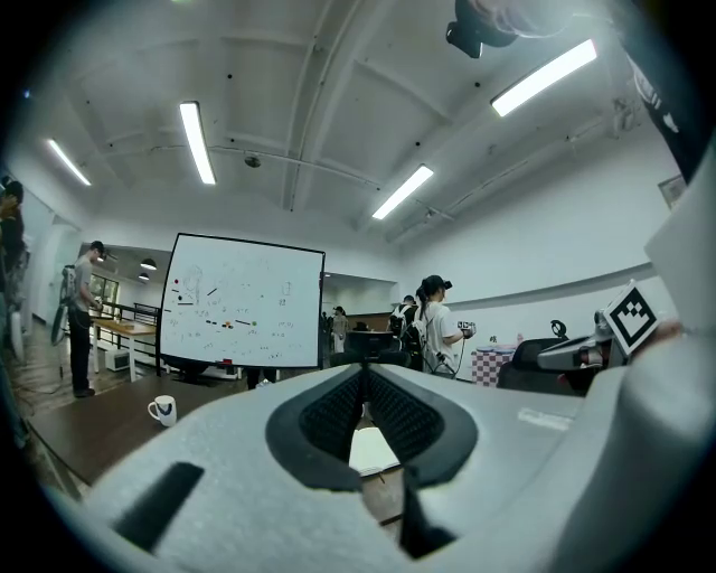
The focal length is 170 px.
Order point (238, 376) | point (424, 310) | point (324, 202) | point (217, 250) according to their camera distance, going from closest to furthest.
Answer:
point (217, 250) → point (424, 310) → point (238, 376) → point (324, 202)

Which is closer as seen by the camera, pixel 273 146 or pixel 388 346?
pixel 388 346

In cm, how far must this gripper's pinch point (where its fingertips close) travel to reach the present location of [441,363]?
129.6

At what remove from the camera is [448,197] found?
256.0 centimetres

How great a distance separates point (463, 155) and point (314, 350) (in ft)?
9.492

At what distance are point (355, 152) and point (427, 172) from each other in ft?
3.657

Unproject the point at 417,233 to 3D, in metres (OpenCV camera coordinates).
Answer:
(1.254, -1.149, 3.609)

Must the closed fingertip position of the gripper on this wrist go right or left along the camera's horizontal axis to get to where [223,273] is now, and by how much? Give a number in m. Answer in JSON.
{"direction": "left", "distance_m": 0.963}

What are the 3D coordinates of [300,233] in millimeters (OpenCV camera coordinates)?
(-1218, -1010, 3152)

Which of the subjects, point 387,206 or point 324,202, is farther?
point 324,202

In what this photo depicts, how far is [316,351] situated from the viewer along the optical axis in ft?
3.740

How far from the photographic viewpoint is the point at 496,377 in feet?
5.012

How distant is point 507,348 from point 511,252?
4.404 ft

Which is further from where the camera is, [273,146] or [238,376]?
[238,376]

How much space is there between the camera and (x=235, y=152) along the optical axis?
183.7 centimetres

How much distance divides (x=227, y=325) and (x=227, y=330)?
3.7 centimetres

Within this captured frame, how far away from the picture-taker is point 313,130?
1589mm

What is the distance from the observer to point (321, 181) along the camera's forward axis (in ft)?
8.577

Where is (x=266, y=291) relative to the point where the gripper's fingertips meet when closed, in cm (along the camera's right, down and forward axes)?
(-66.9, -0.3, 97.1)

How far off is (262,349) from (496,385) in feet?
7.955

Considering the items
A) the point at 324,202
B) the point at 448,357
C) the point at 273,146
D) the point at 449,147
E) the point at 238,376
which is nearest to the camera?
the point at 448,357

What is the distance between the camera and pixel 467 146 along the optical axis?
1.608 metres

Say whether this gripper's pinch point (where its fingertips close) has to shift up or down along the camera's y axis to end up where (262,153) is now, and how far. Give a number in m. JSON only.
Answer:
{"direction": "up", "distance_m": 1.537}

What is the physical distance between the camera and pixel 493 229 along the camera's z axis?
7.135 feet

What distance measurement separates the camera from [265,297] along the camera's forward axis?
3.515ft

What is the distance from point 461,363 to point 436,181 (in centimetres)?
304.0

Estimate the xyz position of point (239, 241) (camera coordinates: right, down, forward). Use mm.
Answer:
(-885, -314, 1051)
